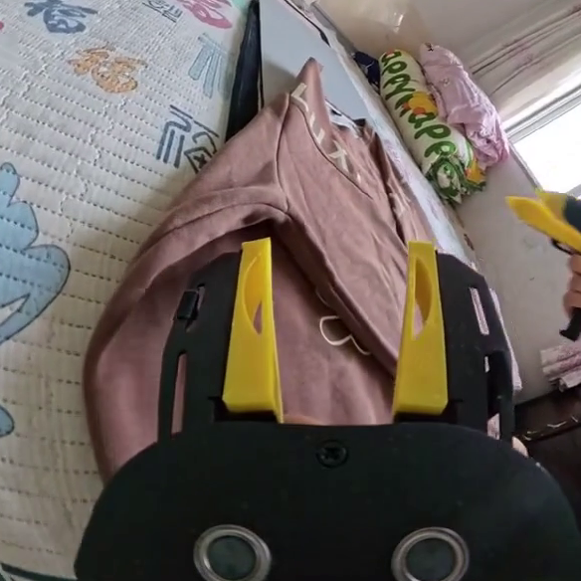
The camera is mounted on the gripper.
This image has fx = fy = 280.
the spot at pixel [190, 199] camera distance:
23.4 cm
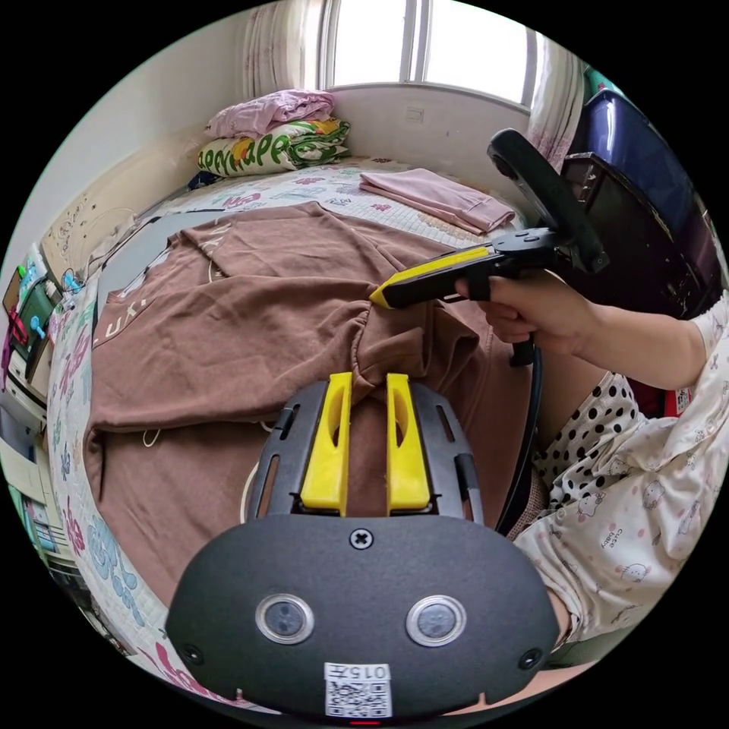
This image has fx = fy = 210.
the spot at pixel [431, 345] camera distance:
27.9 cm
